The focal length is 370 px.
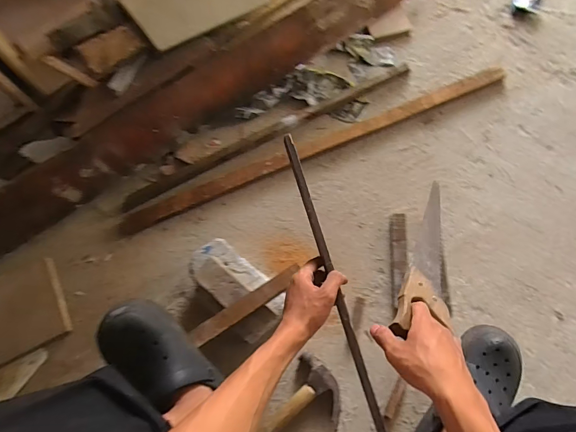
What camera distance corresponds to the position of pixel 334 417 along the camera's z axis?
0.675 meters

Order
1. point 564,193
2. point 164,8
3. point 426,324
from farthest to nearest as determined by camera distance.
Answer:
point 164,8, point 564,193, point 426,324

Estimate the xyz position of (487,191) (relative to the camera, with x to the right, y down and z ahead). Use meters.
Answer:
(0.454, -0.056, 0.810)

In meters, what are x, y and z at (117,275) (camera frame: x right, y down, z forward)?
(-0.374, 0.132, 0.854)

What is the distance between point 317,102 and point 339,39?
0.200 meters

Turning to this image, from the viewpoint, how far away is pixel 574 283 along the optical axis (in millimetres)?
712

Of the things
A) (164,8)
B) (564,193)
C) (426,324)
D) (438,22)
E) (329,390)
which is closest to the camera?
(426,324)

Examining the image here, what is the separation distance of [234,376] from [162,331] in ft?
0.777

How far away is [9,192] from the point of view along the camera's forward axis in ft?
2.846

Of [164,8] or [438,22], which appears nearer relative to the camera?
[164,8]

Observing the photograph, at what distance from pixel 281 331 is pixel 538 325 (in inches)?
21.85

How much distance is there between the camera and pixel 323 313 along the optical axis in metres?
0.492

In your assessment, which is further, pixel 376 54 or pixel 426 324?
pixel 376 54

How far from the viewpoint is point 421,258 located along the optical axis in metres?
0.561

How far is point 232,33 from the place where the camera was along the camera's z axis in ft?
3.190

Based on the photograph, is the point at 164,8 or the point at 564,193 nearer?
the point at 564,193

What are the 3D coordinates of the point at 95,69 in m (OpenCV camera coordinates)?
(-0.401, -0.309, 0.814)

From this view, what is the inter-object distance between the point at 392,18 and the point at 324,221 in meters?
0.632

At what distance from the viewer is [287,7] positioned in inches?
39.70

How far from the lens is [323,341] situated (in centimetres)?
74.0

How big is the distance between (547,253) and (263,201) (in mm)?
626

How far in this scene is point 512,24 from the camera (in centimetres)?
96.9

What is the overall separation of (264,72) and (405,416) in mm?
835
